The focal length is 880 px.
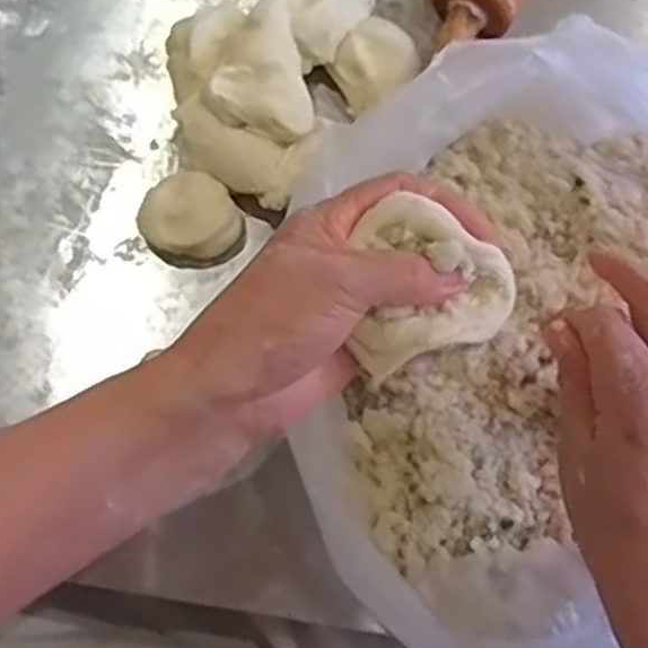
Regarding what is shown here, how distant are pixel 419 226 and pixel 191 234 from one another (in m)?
0.163

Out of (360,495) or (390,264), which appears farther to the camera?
(360,495)

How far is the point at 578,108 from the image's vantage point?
18.95 inches

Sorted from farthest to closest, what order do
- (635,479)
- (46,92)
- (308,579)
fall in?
(46,92) > (308,579) > (635,479)

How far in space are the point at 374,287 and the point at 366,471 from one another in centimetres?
12.4

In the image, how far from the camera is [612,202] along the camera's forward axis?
50.3cm

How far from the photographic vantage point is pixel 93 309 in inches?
19.91

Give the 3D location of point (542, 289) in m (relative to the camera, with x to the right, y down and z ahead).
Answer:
(0.120, -0.019, 0.475)

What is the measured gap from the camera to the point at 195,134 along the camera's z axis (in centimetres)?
49.5

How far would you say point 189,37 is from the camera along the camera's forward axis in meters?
0.505

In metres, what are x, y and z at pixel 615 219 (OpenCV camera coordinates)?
(0.168, -0.060, 0.500)

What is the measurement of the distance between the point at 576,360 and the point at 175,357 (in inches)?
6.63

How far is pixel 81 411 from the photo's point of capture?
0.346 metres

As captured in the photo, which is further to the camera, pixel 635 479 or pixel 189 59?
pixel 189 59

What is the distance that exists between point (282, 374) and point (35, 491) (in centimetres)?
10.5

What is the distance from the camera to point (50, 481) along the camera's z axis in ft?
1.113

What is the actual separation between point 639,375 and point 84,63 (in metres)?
0.372

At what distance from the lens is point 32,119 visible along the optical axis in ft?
1.721

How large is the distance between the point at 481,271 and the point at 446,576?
157mm

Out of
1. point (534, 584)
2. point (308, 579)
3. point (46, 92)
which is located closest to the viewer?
point (534, 584)

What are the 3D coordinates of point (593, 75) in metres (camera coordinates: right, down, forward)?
(0.130, -0.119, 0.420)

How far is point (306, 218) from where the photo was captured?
1.236ft

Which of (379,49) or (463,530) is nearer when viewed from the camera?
(463,530)
